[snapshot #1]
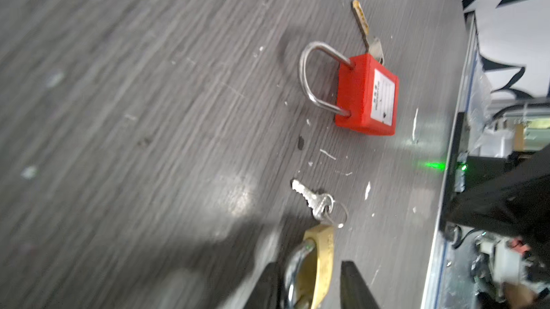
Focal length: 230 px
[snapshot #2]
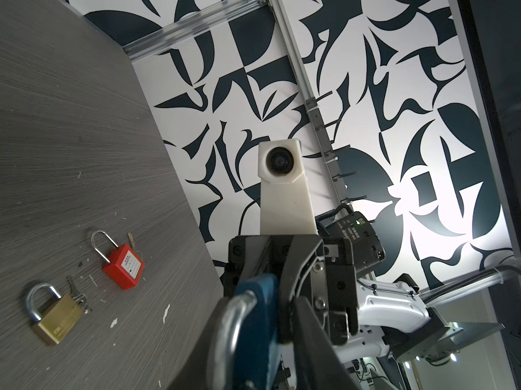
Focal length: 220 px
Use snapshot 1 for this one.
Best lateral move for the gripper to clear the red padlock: left.
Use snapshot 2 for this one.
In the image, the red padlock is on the left.
